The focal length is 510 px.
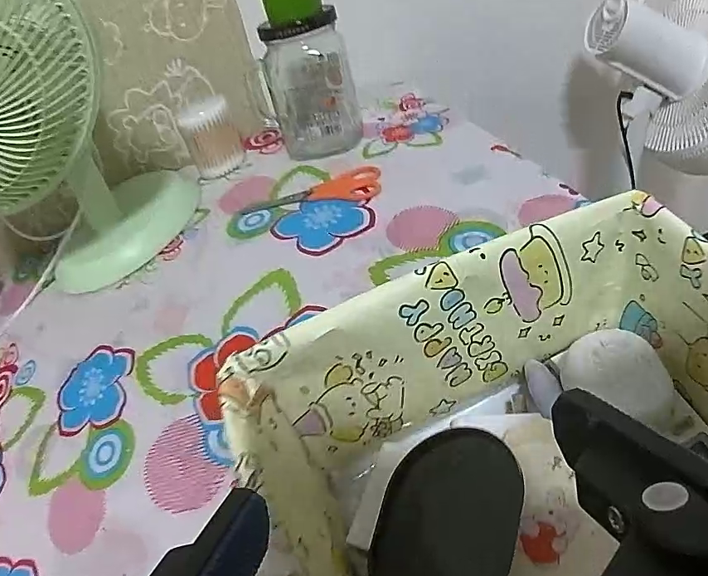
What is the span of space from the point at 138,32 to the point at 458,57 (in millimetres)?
399

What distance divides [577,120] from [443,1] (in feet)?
1.06

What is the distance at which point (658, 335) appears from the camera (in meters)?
0.20

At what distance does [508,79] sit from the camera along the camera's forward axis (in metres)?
0.66

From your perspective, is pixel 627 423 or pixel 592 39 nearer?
pixel 627 423

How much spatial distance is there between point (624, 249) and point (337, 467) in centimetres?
16.6

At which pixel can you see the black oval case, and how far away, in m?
(445,529), 0.150 m

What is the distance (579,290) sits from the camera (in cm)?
21.1

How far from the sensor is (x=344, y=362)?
0.620 feet

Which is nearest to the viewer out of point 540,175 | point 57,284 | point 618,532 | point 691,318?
point 618,532

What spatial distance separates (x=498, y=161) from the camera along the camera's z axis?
1.363ft

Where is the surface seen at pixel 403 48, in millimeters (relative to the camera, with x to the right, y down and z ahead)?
(50, -301, 588)

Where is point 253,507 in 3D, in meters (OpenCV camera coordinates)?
(-0.024, 0.047, 0.104)

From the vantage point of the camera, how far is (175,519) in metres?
0.24

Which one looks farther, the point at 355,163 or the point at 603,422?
the point at 355,163

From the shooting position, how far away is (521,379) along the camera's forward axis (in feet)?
0.75

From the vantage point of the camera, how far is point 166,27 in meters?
0.47

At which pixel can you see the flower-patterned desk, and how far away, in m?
[46, 441], 0.311 m

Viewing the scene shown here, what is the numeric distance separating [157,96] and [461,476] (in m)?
0.52
